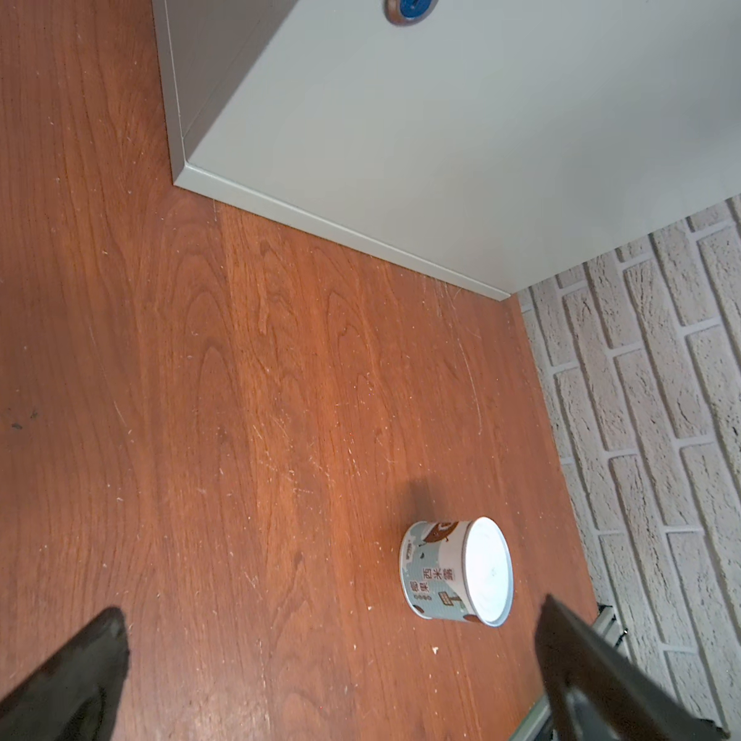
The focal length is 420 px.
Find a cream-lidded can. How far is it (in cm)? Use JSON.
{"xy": [457, 564], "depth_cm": 31.4}
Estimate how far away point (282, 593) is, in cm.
26.9
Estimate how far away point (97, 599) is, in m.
0.200
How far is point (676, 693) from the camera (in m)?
0.615
